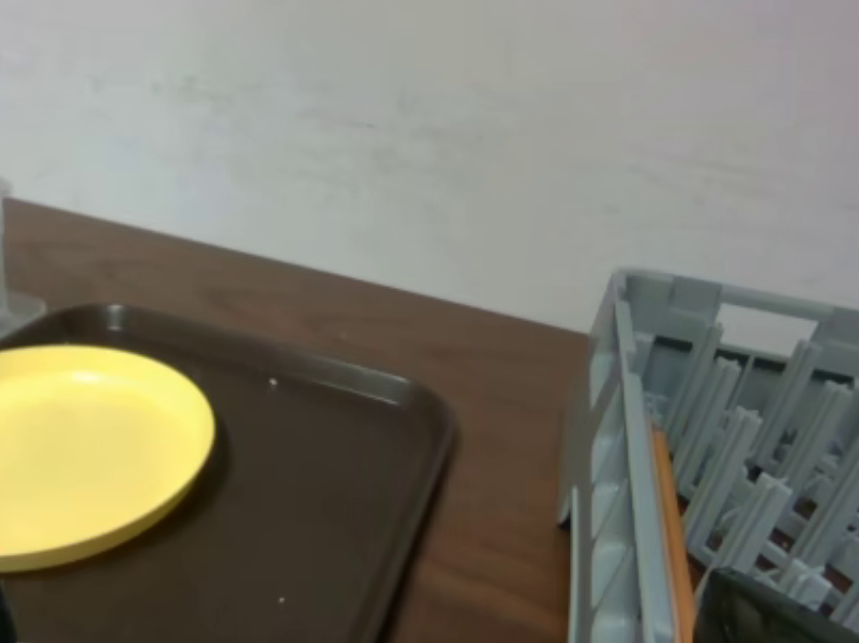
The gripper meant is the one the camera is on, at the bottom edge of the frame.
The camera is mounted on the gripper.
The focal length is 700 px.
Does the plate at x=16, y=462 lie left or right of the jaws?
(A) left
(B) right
A
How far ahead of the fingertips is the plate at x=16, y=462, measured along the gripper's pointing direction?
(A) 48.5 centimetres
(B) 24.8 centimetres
B
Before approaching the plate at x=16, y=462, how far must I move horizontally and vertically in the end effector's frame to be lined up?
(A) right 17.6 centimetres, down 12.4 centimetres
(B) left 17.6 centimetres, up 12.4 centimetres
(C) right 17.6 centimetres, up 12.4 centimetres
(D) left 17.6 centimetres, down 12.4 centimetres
D
